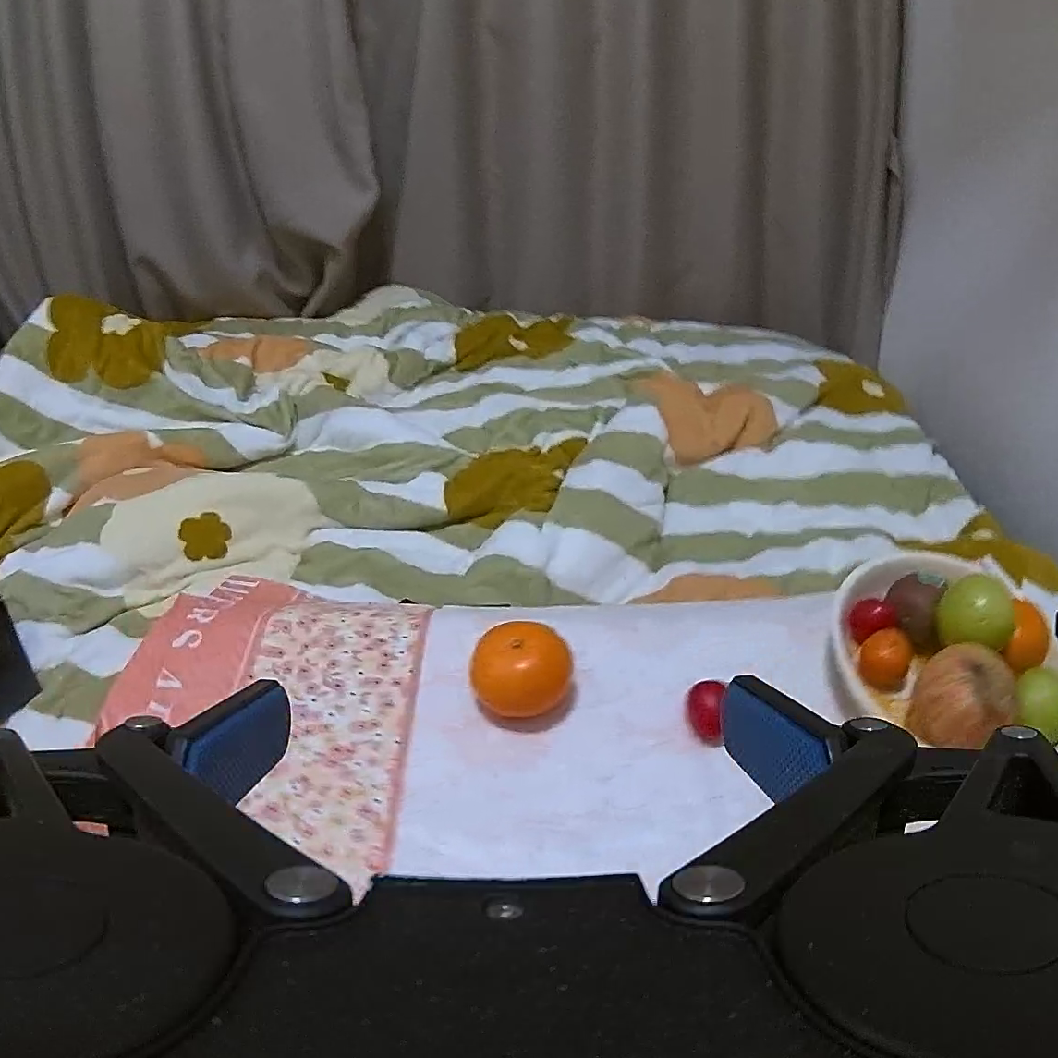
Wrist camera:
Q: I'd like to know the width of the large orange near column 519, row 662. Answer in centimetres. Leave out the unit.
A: 5.7
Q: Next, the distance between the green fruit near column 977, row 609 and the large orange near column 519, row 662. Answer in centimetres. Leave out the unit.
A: 28.2
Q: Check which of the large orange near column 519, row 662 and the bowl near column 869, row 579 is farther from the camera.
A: bowl
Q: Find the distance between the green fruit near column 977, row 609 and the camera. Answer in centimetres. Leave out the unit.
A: 35.0
